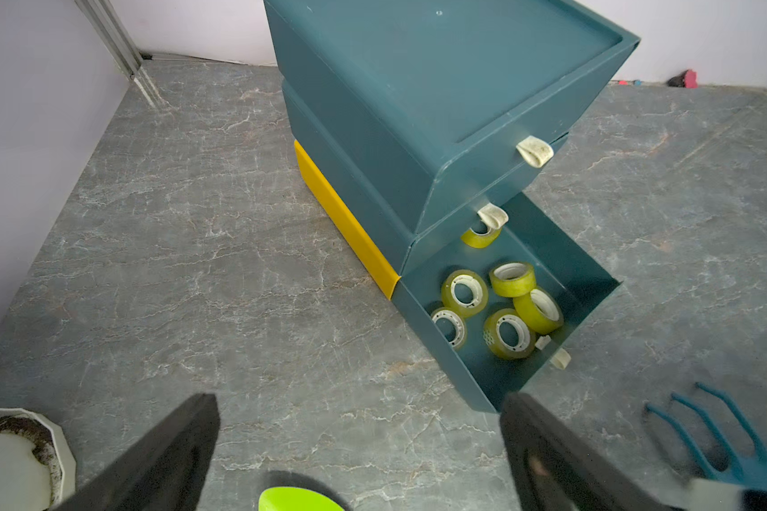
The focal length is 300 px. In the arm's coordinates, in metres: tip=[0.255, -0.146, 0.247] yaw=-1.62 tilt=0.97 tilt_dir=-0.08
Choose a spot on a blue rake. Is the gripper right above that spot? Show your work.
Blue rake: pixel (711, 429)
Spot straight below the gripper: (343, 413)
Offset right in the image: about 0.347 m
Offset up in the image: about -0.013 m
Image right, in the arm's axes = (cos(yaw), sin(yaw)) = (cos(-1.62), sin(-1.62)) = (-0.049, -0.999)
Image up, in the arm's axes = (-sin(yaw), cos(yaw)) = (0.999, -0.049)
Move = offset right * image right + offset up * image up = 0.347 * (-0.049, -0.999) + (-0.013) * (0.999, -0.049) = (-0.030, -0.346) m
New position = tip + move = (0.255, -0.146) + (-0.030, -0.346) = (0.225, -0.492) m
Length of the move = sqrt((-0.030)^2 + (-0.346)^2) = 0.347 m
Lined up (within 0.02 m)? 0.347 >= 0.02, so no
